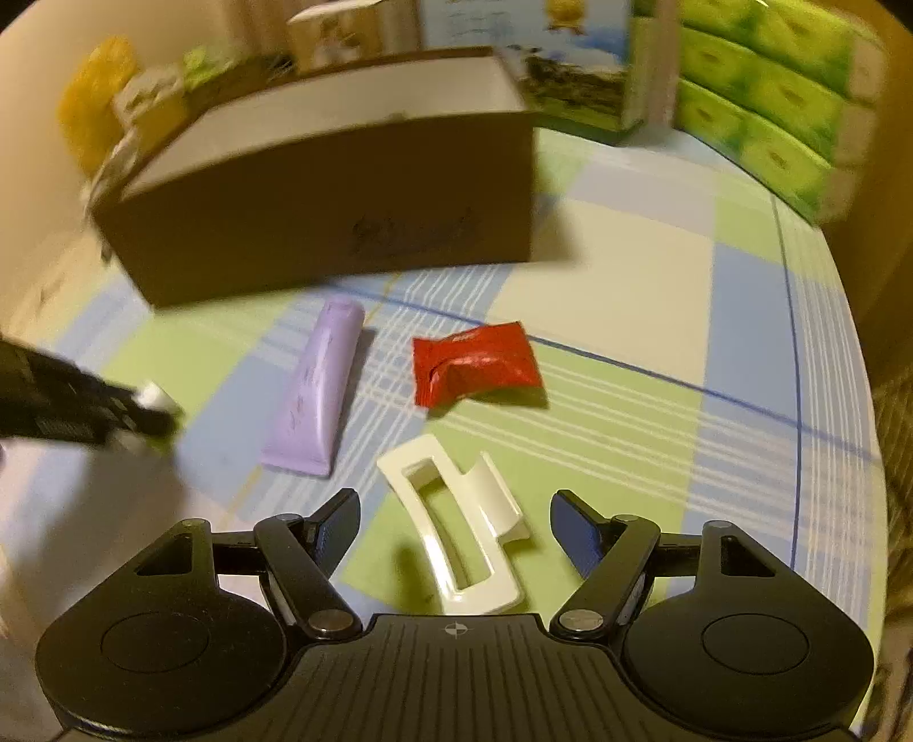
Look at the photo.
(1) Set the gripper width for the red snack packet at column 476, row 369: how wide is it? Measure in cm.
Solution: Just about 3.5 centimetres.
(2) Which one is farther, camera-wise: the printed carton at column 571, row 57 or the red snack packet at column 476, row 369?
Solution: The printed carton is more distant.
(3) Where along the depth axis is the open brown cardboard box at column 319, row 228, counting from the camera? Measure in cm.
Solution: The camera is 26.5 centimetres from the open brown cardboard box at column 319, row 228.
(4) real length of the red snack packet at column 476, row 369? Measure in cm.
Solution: I make the red snack packet at column 476, row 369 about 6.5 centimetres.
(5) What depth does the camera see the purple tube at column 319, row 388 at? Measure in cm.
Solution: Roughly 22.7 centimetres.
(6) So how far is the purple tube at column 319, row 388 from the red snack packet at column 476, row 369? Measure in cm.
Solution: About 8.7 centimetres, straight-line.
